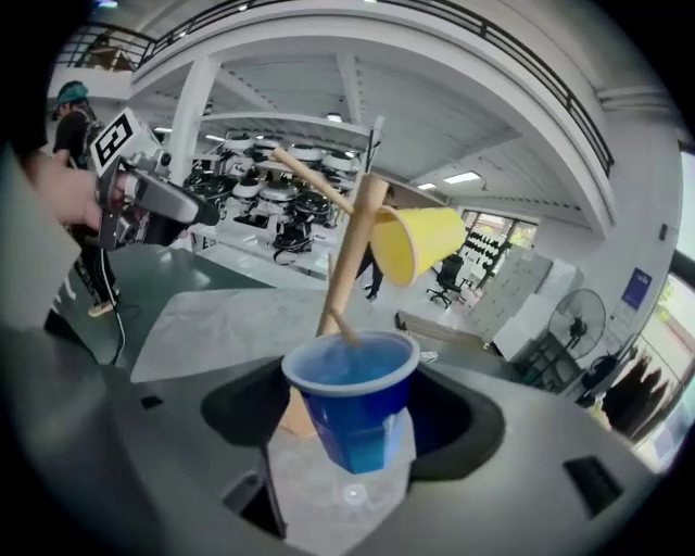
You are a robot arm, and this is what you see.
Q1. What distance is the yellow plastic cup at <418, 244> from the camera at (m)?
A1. 0.11 metres

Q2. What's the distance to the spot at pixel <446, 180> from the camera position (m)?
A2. 2.95 metres

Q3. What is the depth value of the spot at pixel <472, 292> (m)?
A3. 3.51 metres

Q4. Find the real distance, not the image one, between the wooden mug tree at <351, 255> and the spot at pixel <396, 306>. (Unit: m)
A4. 2.65 metres

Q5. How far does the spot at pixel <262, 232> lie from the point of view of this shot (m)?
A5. 1.88 metres

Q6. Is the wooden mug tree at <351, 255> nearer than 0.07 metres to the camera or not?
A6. no

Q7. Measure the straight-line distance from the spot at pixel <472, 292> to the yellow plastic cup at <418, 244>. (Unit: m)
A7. 4.53 metres

